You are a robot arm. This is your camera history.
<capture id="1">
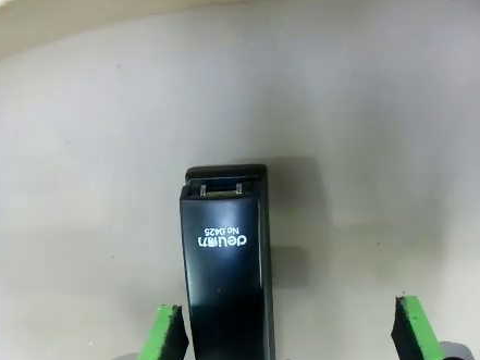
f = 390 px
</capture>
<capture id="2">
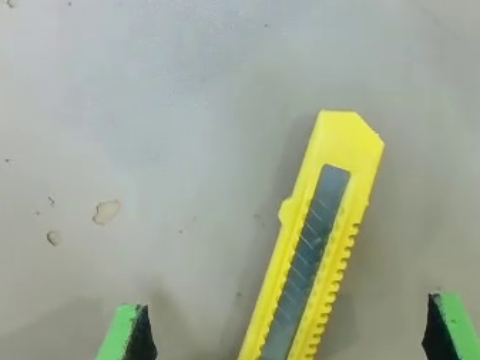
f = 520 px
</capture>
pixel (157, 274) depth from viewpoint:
17.1 centimetres
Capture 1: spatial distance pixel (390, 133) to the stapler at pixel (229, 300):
9.1 centimetres
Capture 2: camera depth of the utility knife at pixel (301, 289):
16.3 centimetres
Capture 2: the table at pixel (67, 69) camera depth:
15.9 centimetres
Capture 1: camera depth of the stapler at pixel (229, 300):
13.1 centimetres
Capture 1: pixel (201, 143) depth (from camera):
15.7 centimetres
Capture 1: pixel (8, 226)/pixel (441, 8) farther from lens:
Pixel (8, 226)
